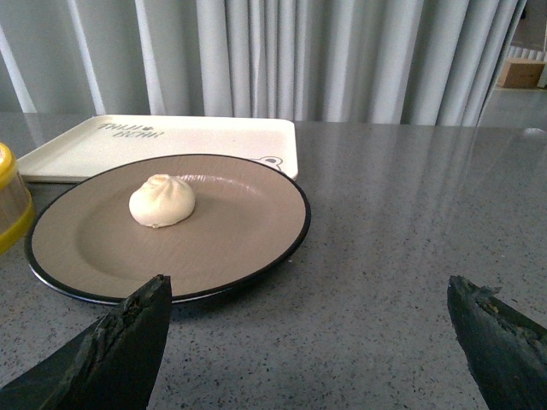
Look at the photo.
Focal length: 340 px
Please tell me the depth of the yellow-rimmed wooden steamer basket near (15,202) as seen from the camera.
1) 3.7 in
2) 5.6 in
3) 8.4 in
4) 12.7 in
4) 12.7 in
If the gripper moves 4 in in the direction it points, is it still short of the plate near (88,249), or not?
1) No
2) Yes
2) Yes
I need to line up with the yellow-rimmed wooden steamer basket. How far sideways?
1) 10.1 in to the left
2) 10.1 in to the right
1) 10.1 in to the left
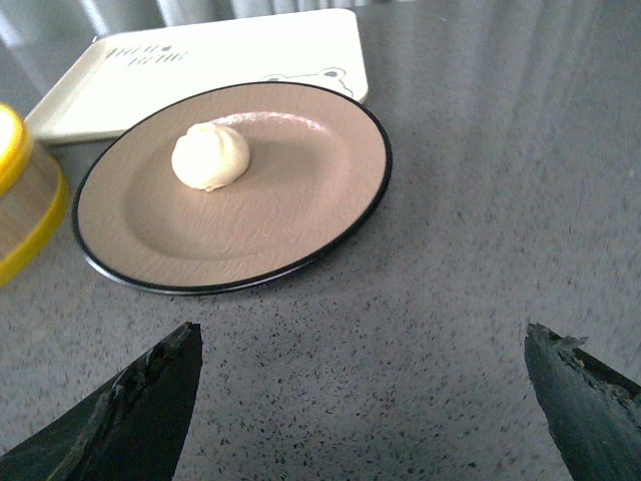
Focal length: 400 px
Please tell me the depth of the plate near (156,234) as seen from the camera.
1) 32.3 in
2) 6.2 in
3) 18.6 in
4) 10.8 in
4) 10.8 in
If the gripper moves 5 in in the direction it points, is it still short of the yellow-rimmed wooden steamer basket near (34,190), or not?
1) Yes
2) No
1) Yes
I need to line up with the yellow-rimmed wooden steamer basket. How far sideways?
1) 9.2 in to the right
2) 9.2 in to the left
2) 9.2 in to the left
